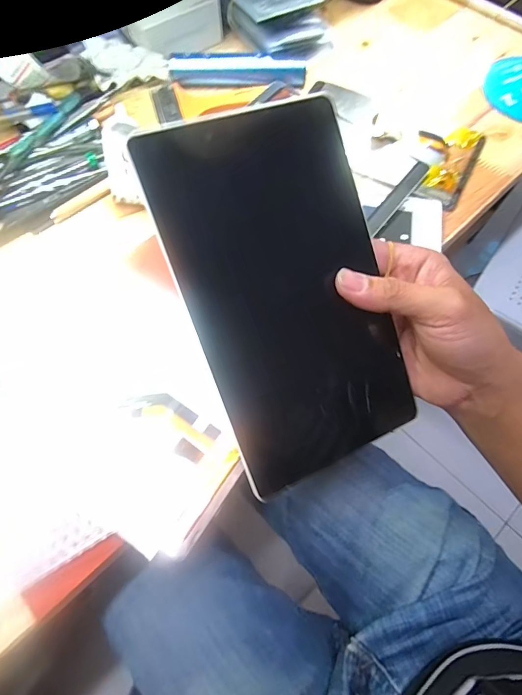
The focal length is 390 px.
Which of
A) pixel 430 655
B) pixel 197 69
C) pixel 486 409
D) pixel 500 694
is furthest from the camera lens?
pixel 197 69

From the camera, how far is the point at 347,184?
230mm

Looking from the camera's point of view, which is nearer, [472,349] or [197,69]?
[472,349]

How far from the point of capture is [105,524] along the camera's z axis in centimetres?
26.0

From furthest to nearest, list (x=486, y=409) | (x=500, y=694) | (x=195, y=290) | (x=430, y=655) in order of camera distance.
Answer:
(x=430, y=655)
(x=500, y=694)
(x=486, y=409)
(x=195, y=290)

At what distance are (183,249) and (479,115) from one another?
42.2 cm

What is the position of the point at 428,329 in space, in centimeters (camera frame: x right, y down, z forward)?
(9.6, -1.0, 22.4)

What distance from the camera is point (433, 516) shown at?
0.40 m

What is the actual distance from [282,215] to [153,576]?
33.2 cm

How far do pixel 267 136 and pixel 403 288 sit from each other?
0.367ft

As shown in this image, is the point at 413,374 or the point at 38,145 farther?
the point at 38,145

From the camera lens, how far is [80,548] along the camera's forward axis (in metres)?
0.26

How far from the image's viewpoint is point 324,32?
44.6cm

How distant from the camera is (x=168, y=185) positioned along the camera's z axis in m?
0.20

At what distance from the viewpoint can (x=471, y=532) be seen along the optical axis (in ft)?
1.33

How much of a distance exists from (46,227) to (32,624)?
1.063ft

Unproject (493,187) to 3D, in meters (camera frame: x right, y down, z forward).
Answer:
(0.236, -0.163, 0.397)

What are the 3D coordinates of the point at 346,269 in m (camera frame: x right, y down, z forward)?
(0.049, -0.045, 0.227)

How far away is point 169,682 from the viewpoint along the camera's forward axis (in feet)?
1.09

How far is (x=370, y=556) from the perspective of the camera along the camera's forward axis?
39.1 cm

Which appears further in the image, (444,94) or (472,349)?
(444,94)

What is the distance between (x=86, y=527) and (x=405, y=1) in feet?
2.27

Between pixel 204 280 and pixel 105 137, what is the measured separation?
278 millimetres
